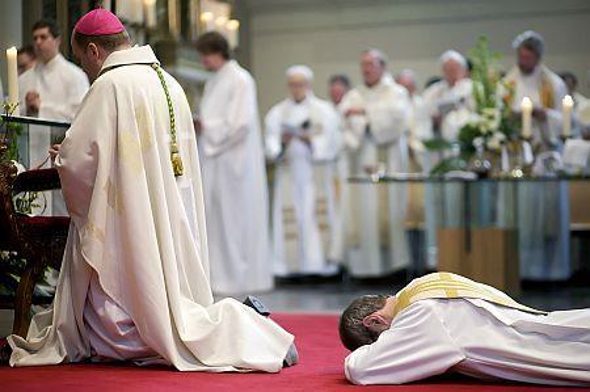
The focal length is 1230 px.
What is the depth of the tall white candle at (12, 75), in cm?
637.5
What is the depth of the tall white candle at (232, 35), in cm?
1149.2
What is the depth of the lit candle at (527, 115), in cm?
947.7
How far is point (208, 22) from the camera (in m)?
11.56
